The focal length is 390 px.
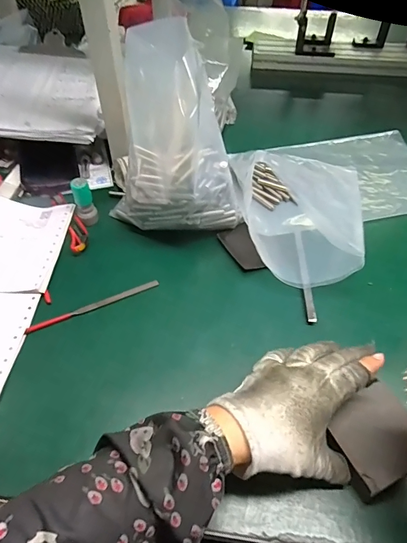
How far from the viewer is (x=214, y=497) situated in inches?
9.61

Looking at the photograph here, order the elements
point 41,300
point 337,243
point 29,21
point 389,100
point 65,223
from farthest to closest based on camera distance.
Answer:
point 389,100 > point 29,21 > point 65,223 > point 41,300 > point 337,243

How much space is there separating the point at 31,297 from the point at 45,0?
0.898 metres

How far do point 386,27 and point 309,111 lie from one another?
226 millimetres

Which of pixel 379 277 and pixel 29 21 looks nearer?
pixel 379 277

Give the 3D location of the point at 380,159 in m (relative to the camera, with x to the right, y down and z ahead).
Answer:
(0.279, -0.177, 0.610)

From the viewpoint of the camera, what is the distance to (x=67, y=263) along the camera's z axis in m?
0.458

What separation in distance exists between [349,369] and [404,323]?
0.131 m

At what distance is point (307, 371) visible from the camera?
314mm

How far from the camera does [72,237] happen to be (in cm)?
47.3

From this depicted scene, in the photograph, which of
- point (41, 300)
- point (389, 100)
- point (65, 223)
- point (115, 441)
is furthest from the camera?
point (389, 100)

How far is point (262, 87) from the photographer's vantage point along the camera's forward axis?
876 mm

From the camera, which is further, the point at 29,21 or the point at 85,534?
the point at 29,21

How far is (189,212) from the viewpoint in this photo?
0.438 metres

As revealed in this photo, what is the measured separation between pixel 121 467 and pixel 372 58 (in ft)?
3.079

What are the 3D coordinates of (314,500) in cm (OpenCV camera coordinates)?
(8.5, 17.5, 29.6)

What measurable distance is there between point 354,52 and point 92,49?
0.648m

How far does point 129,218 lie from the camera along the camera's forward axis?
19.30 inches

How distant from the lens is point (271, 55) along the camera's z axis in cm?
83.6

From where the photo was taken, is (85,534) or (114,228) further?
(114,228)

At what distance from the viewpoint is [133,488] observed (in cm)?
23.6

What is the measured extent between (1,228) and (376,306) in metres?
0.455

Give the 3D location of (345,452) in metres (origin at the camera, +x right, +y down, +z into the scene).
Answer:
(0.109, 0.139, 0.298)
